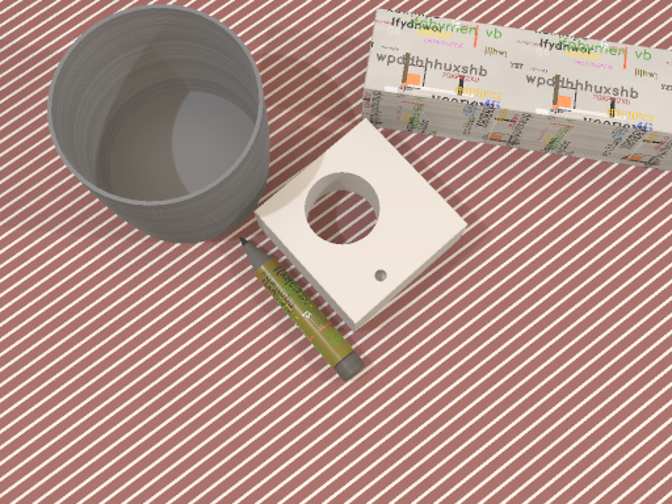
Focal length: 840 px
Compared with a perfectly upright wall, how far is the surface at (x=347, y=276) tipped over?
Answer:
90°
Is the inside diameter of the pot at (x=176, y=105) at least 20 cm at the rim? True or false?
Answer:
false
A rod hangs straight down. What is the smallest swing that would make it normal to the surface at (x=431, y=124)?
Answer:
90°
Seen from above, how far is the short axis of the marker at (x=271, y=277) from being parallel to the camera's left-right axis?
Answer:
40°
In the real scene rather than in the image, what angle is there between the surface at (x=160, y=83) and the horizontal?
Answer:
85°
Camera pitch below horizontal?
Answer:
77°
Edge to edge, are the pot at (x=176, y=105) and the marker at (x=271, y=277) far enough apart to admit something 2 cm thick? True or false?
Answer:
false
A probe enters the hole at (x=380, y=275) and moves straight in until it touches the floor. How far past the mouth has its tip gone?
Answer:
1 cm
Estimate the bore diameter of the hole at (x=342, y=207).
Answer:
5 cm
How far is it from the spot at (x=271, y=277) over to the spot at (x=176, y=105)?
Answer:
14 cm
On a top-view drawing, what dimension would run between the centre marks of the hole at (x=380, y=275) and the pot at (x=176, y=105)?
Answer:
15 cm
